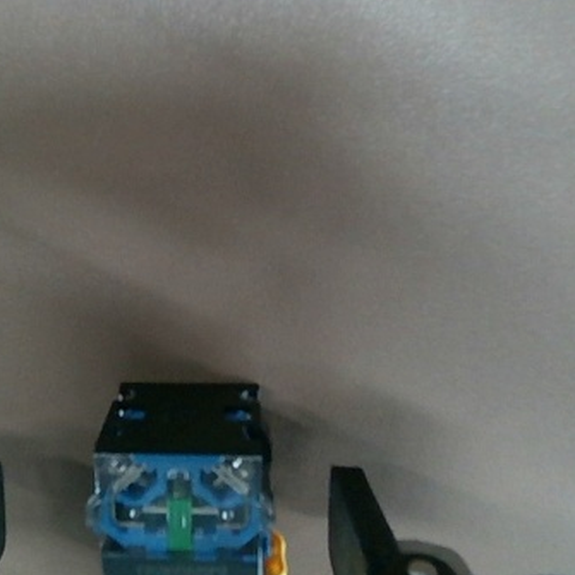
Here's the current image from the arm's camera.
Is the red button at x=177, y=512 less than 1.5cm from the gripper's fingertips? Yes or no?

no

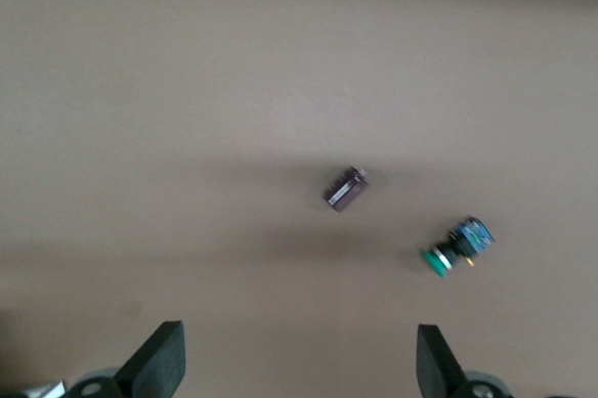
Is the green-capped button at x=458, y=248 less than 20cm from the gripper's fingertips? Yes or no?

no

